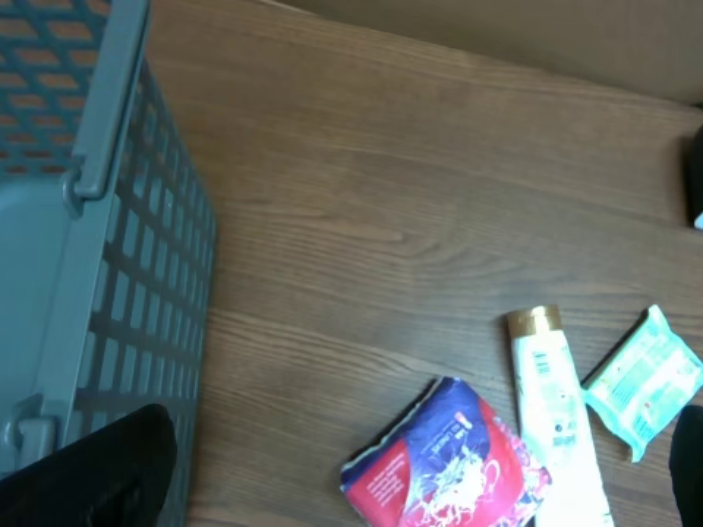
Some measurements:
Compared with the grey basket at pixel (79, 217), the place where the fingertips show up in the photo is lower.
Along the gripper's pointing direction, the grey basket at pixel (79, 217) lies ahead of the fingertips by 11.8 cm.
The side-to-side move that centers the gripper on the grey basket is 14.2 cm left.
